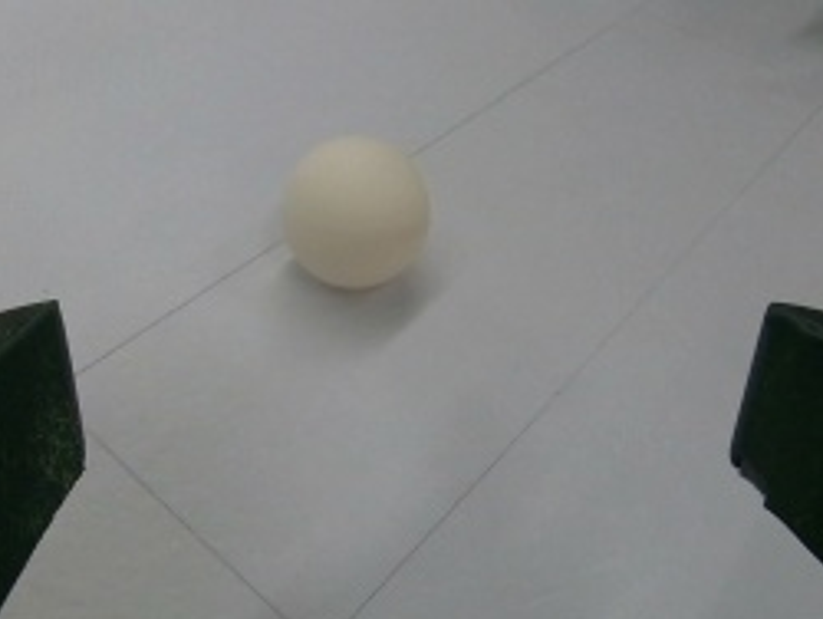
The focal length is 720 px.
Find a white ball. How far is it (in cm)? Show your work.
Position in the image: (353, 192)
Opposite edges: (357, 136), (357, 288)
Size in pixels = 288 - 136 = 152 px
True size: about 3.9 cm
Depth = focal length * true size / size in pixels = 720 * 3.9 / 152 = 18.5 cm
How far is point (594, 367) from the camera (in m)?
0.189
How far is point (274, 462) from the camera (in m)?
0.163
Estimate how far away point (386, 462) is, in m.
0.165
